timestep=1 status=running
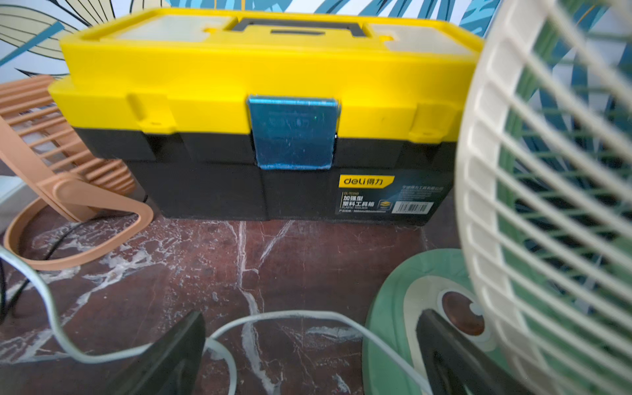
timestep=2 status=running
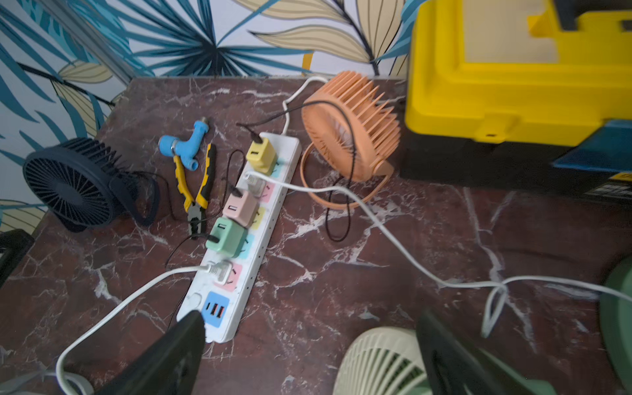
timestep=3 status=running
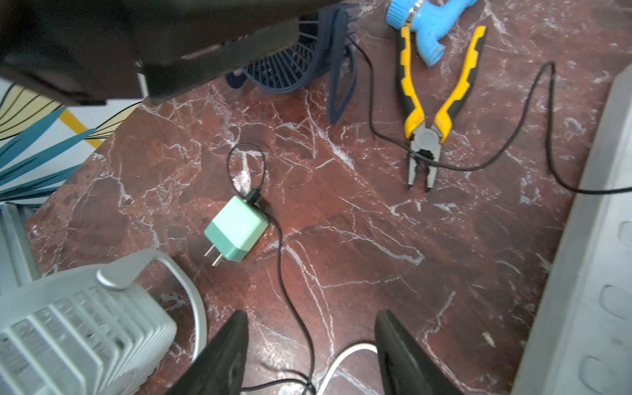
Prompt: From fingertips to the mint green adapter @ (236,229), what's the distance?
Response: about 133mm

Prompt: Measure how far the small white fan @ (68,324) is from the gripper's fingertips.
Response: about 140mm

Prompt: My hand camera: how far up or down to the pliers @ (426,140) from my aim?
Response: up: 40mm

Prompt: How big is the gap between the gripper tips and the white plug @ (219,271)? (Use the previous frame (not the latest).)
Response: about 237mm

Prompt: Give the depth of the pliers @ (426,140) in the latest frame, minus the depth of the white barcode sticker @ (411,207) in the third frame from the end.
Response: -48mm

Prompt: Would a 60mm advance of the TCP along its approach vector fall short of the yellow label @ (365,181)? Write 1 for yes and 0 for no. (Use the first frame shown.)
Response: 1

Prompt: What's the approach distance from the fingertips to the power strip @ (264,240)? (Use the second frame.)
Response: about 204mm

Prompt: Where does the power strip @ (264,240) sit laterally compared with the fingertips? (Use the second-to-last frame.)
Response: left: 72mm

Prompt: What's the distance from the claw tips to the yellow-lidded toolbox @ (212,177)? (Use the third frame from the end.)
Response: about 167mm

